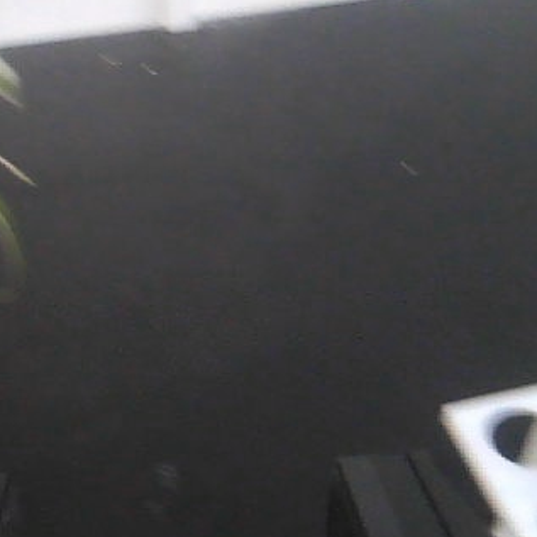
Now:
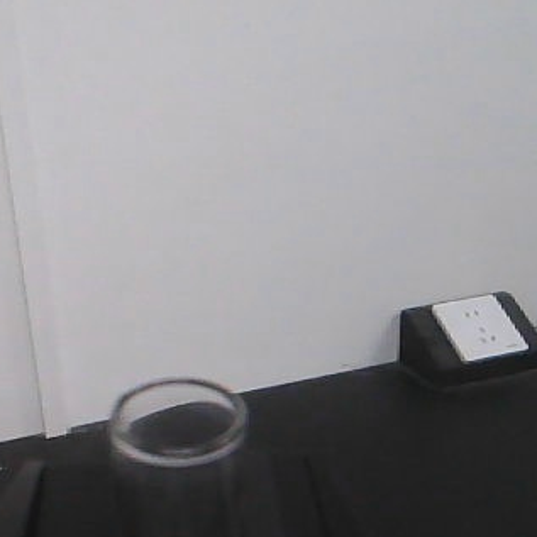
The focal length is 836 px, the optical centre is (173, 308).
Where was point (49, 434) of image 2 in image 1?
[173, 27]
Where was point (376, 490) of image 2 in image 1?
out of view
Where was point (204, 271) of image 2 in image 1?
out of view
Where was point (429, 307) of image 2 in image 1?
out of view
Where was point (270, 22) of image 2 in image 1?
out of view
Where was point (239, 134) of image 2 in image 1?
out of view
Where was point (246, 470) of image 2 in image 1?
on the gripper
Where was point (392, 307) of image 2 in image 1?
out of view
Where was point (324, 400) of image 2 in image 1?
out of view
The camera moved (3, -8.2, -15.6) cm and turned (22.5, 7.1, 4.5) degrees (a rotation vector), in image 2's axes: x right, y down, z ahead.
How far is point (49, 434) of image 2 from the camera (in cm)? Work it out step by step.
Same point in image 1: (173, 27)
Lens distortion: small
With the camera's turn undone = (173, 27) rotated by (-22.5, -7.1, -4.5) degrees = (62, 369)
Parallax in y = 369 - 434 = -65 px
Pixels from centre = 369 - 308 = 61 px
Depth = (focal length × move down - pixels from centre × move ahead) / parallax = (836 × (-8.2) - 61 × (-15.6)) / (-65) = (-6855.2 - (-951.6)) / (-65) = -5903.6 / (-65) = 90.8 cm
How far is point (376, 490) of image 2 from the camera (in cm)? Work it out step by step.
Same point in image 1: out of view, so can't triangulate
Depth ≈ 76.7 cm
